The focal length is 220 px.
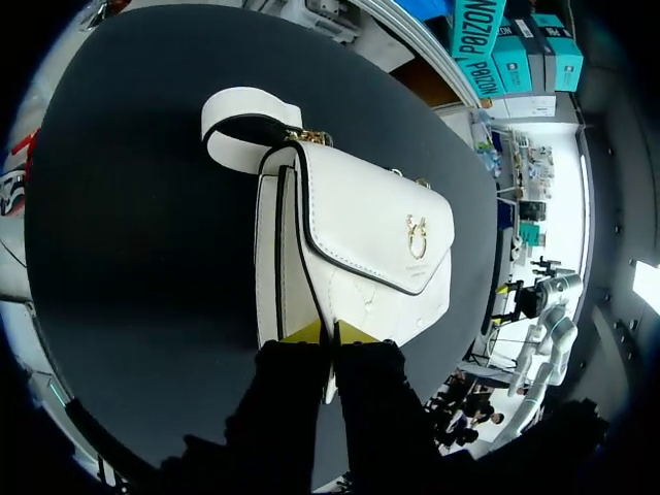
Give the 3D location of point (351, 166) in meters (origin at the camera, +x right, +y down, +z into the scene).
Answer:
(0.011, -0.041, 0.108)

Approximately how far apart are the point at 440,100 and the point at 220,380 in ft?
4.31

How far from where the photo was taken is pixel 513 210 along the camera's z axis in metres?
3.08

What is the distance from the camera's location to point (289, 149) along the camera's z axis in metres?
0.10

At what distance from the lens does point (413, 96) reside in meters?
0.26

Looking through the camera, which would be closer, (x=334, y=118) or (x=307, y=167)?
(x=307, y=167)

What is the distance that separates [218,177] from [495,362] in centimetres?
576.7

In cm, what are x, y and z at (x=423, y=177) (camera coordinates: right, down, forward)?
(13.0, -9.4, 27.4)

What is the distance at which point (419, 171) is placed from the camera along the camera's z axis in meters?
0.27

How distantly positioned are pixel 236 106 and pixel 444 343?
549mm

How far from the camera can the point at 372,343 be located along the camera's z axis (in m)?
0.08

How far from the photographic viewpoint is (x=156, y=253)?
3.93 inches

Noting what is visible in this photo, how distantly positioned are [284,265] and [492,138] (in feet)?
16.20

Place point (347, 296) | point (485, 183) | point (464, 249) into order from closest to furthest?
point (347, 296), point (464, 249), point (485, 183)

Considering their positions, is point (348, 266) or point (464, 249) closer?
point (348, 266)

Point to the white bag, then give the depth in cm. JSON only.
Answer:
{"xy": [361, 237], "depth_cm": 11.0}

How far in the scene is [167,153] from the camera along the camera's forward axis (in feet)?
0.32

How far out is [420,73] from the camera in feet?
2.73
